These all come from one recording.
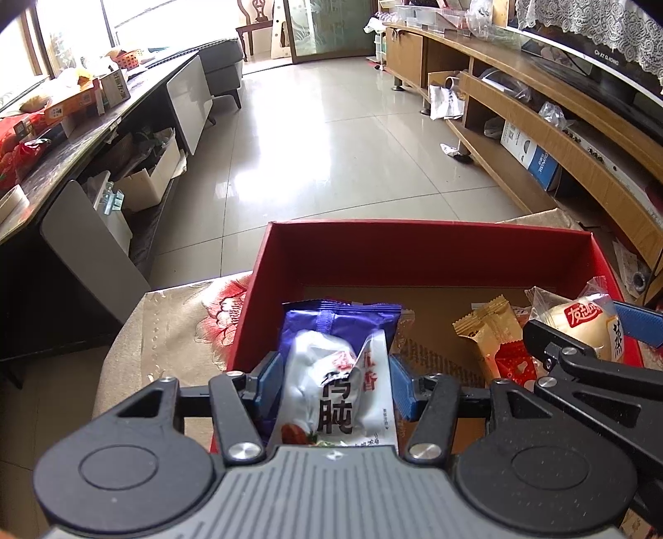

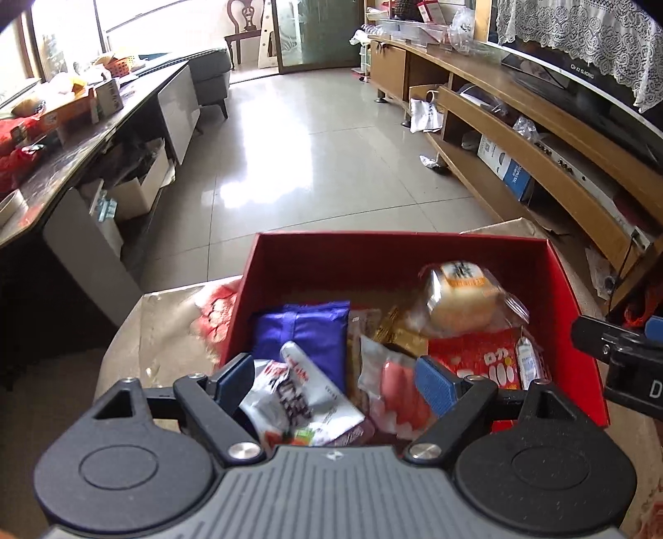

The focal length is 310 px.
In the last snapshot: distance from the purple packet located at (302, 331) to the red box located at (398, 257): 11.4 centimeters
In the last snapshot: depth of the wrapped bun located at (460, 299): 22.7 centimeters
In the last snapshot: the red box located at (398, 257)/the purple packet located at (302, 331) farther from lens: The red box
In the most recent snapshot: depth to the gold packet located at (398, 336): 24.2 centimeters
